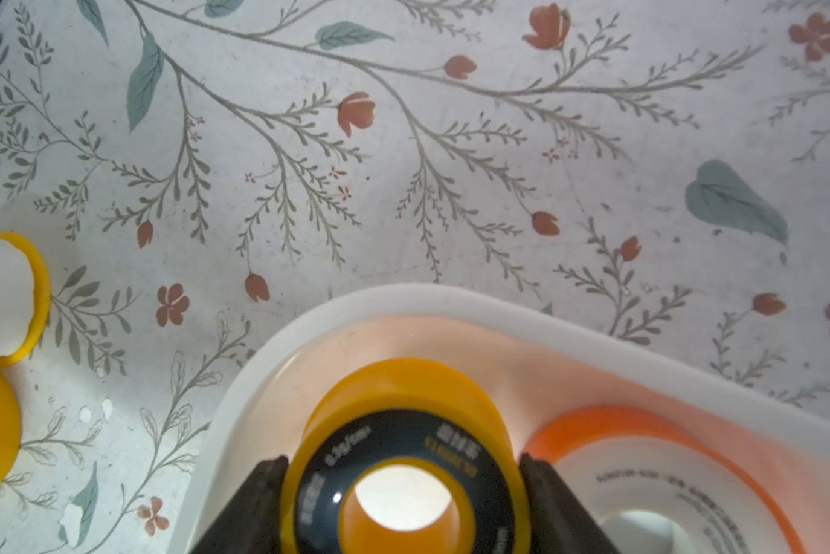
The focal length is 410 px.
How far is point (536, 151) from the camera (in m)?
0.143
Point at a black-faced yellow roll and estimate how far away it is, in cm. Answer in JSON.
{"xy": [404, 412], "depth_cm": 8.1}
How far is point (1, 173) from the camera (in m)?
0.192
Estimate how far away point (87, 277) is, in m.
0.180
